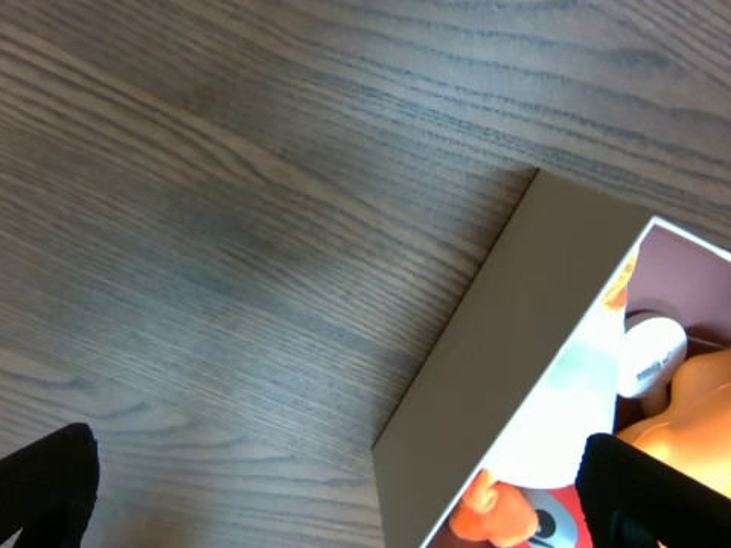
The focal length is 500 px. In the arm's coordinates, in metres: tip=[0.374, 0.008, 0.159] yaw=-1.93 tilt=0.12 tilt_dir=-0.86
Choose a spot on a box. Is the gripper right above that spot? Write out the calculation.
Box: at (574, 233)
Where the gripper would land: (321, 228)
Error right in the image: about 0.098 m
Error up in the image: about 0.014 m
Image right, in the arm's axes = (cos(yaw), sin(yaw)) = (cos(-1.93), sin(-1.93)) = (-0.352, -0.936)
Image up, in the arm's axes = (-sin(yaw), cos(yaw)) = (0.936, -0.352)
Move = error right * image right + error up * image up = 0.098 * (-0.352, -0.936) + 0.014 * (0.936, -0.352) = (-0.021, -0.097) m
Target = tip + move = (0.374, 0.008) + (-0.021, -0.097) = (0.353, -0.089) m
Length of the move = sqrt((-0.021)^2 + (-0.097)^2) = 0.099 m
Lined up (within 0.02 m)? 0.099 >= 0.02, so no
